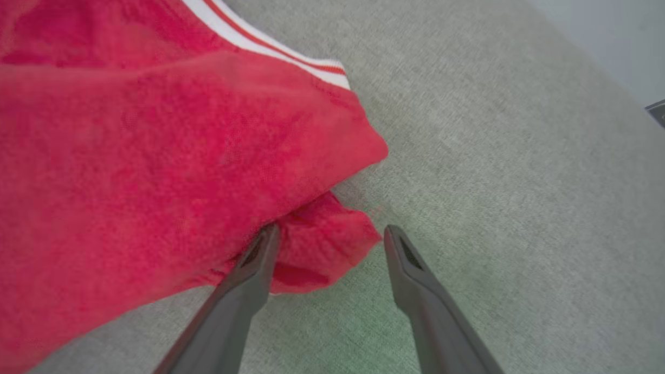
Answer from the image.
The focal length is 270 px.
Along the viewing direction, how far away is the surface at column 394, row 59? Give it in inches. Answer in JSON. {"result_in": 6.0}
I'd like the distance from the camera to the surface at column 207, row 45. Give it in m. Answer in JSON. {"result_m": 0.114}
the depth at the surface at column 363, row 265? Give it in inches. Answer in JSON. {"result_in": 5.0}
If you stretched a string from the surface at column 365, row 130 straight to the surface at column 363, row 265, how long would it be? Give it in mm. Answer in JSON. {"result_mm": 62}
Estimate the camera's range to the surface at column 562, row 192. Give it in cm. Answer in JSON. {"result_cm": 15.8}
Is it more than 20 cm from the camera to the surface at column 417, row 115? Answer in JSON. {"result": false}
